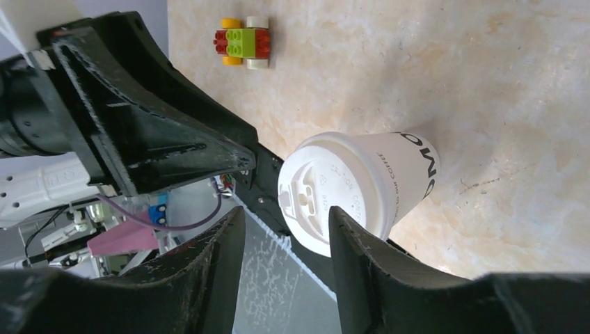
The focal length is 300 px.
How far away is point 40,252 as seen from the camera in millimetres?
690

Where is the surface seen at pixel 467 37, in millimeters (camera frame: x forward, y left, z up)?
(219, -127, 97)

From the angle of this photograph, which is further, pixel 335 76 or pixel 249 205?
pixel 249 205

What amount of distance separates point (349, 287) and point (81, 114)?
170mm

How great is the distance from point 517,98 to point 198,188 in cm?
59.0

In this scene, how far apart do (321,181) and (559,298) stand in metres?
0.167

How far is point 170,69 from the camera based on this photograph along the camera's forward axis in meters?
0.206

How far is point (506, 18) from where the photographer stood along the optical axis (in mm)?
199

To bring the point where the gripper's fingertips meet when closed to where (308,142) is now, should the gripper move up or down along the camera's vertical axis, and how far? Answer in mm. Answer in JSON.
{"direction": "up", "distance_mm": 39}

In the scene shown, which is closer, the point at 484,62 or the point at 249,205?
the point at 484,62

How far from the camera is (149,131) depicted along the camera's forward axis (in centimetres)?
18.2

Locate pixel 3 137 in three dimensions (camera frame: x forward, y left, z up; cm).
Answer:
(17.7, 17.4, 1.9)

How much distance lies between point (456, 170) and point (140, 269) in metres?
0.244

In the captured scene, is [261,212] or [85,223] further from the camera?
[85,223]

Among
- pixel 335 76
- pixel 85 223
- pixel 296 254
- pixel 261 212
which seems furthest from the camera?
pixel 85 223

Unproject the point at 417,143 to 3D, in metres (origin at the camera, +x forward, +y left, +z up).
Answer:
(0.241, -0.098, 0.020)

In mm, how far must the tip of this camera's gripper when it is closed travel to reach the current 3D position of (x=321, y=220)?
63

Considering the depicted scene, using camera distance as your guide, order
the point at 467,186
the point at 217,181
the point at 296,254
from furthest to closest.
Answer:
1. the point at 217,181
2. the point at 296,254
3. the point at 467,186

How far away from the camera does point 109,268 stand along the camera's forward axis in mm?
2661

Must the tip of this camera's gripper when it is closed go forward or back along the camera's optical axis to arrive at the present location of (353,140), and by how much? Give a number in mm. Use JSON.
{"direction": "forward", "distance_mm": 39}

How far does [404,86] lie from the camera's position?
0.867ft

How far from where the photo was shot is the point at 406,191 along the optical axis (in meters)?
0.200

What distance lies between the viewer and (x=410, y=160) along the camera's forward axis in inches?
8.41

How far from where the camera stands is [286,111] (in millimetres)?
389

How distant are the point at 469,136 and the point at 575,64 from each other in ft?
0.238

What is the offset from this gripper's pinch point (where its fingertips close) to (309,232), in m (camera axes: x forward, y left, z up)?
(0.065, -0.014, -0.025)

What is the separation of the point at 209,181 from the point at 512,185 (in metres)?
0.513
